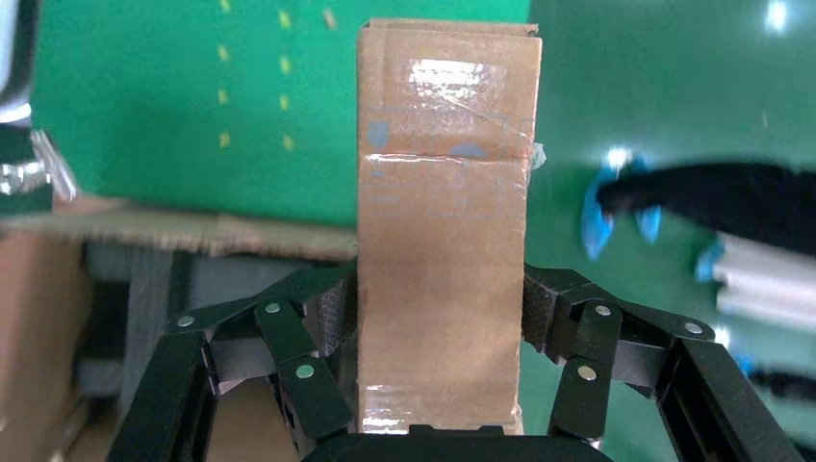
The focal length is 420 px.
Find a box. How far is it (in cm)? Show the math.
Pixel: (446, 72)
Edges: (358, 225), (524, 227)
Size in the image = √((524 - 358)² + (227 - 225)²) = 166 px
Real size ≈ 5.0 cm
Distance from the camera = focal length · real size / size in the image = 420 · 5.0 / 166 = 12.7 cm
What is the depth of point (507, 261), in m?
0.128
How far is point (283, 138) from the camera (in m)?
0.521
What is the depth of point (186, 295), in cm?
51.2
